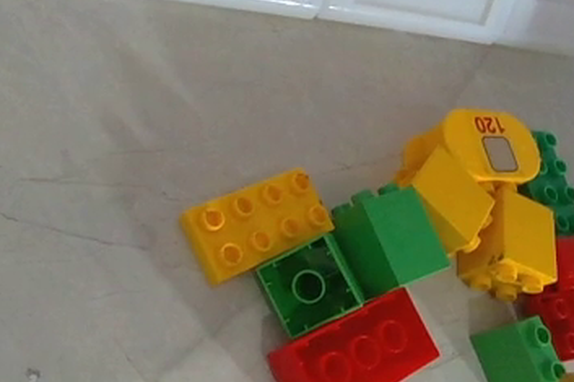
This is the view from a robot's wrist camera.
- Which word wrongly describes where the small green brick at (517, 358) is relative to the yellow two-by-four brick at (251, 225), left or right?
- Left.
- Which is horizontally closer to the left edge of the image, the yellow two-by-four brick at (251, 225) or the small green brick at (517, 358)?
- The yellow two-by-four brick.
